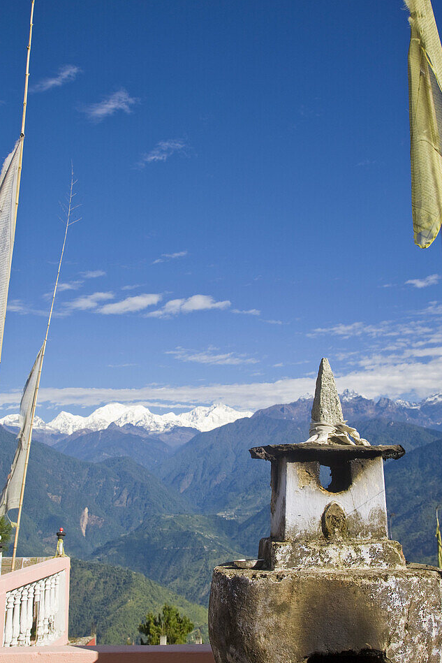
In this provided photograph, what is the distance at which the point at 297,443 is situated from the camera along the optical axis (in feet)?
12.5

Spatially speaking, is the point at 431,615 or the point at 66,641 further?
the point at 66,641

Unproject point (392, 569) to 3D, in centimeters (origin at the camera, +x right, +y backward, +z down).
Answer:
(107, -360, 149)

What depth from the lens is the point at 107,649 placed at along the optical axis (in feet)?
13.3

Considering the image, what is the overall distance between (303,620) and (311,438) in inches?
52.9

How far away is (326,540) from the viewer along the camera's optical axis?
380 centimetres

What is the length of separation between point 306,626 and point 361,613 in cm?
32

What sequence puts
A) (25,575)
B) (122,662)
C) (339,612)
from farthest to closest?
(25,575) → (122,662) → (339,612)

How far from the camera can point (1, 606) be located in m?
6.88

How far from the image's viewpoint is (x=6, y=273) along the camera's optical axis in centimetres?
397

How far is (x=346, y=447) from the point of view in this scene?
3895 millimetres

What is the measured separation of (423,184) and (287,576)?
2.55 m

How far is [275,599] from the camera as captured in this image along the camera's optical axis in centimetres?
335

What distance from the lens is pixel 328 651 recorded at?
3.31 m

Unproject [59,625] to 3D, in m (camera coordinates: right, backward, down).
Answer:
(-2.61, -9.27, 4.75)

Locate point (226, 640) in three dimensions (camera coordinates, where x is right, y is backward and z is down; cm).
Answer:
(3, -343, 185)

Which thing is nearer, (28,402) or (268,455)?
(268,455)

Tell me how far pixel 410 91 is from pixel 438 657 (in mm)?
3505

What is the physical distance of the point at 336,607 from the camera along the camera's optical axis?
10.9 ft

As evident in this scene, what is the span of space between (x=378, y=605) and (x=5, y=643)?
221 inches

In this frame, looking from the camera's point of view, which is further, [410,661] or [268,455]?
[268,455]

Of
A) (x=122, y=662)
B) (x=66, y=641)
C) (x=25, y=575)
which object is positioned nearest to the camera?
(x=122, y=662)

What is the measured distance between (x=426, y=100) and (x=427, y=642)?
10.9 ft
